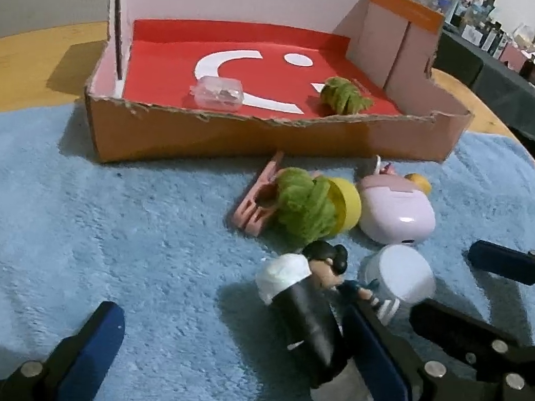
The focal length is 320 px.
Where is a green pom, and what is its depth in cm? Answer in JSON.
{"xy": [308, 216], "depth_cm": 13.8}
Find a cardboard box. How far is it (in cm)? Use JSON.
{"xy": [387, 33], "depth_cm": 28.0}
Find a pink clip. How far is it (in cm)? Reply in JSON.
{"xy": [251, 216], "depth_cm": 15.7}
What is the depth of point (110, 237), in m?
0.144
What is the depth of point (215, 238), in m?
0.153
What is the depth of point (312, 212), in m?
0.138
